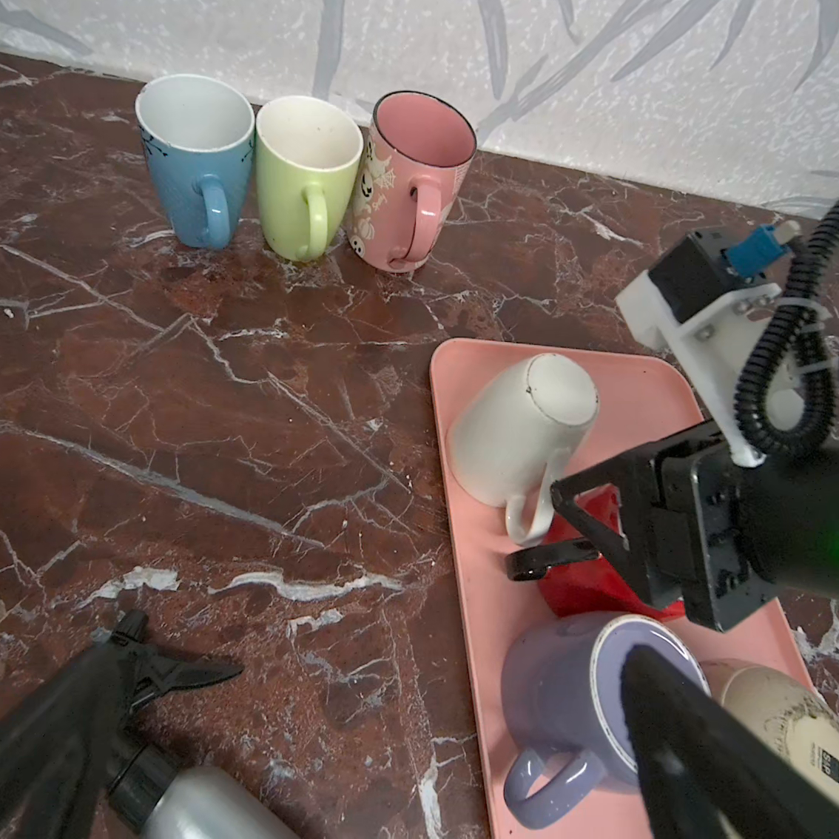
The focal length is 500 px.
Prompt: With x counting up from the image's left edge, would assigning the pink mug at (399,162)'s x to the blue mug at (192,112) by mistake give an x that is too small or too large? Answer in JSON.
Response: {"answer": "too large"}

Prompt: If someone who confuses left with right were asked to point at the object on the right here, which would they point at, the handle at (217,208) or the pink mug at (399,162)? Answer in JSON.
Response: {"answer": "the handle"}

